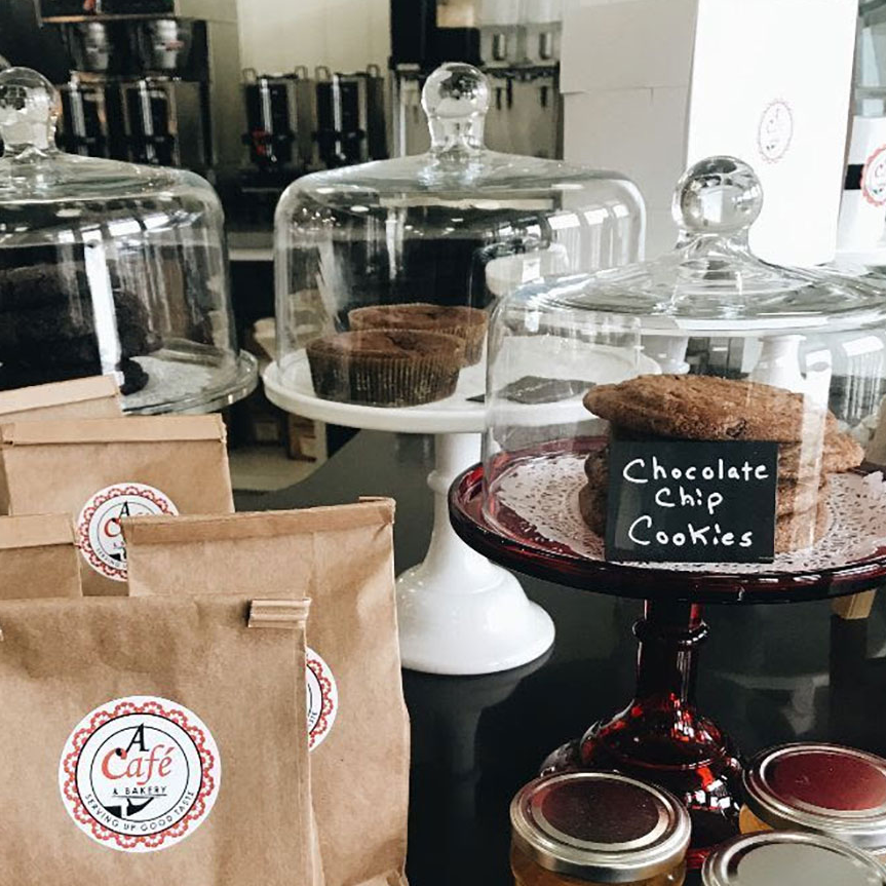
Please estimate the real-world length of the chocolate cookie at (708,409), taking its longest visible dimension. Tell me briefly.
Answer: Best guess, 12.7 cm.
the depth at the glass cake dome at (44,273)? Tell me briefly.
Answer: About 115.3 cm from the camera.
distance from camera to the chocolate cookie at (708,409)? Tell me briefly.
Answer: Roughly 88.1 cm from the viewpoint.
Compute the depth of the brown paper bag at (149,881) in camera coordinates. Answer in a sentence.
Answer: The brown paper bag at (149,881) sits about 73.5 cm away.
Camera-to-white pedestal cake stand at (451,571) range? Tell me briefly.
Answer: Roughly 118.6 cm from the viewpoint.
